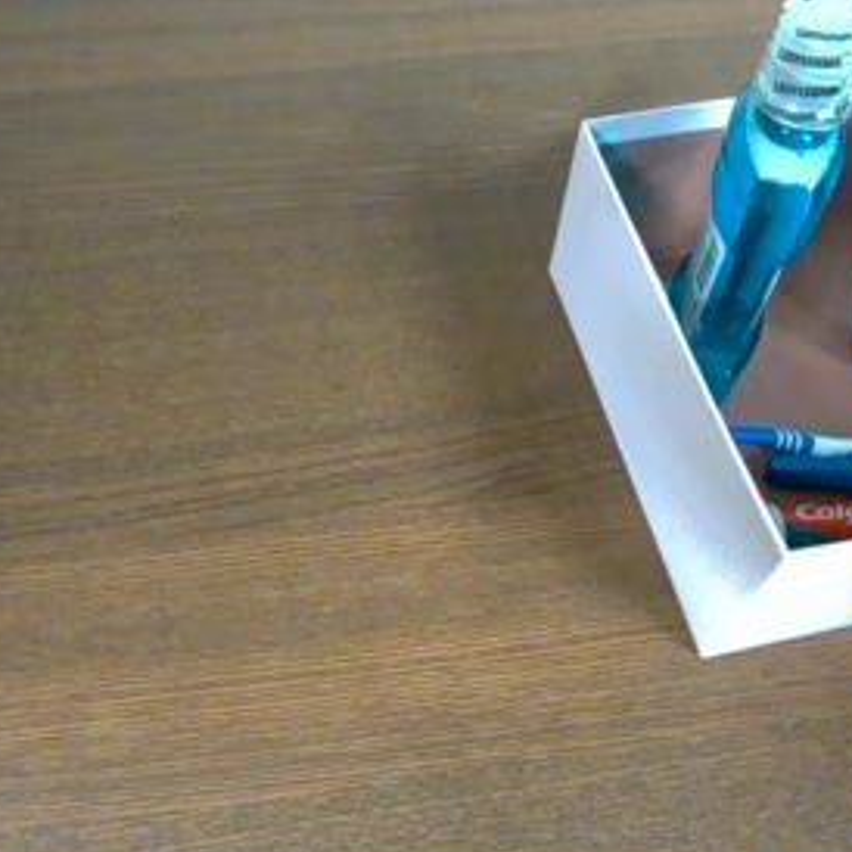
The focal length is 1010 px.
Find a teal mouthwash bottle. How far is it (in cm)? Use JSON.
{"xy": [782, 157], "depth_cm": 32.7}
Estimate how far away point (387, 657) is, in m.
0.369
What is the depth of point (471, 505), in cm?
40.5
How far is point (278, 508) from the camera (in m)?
0.403
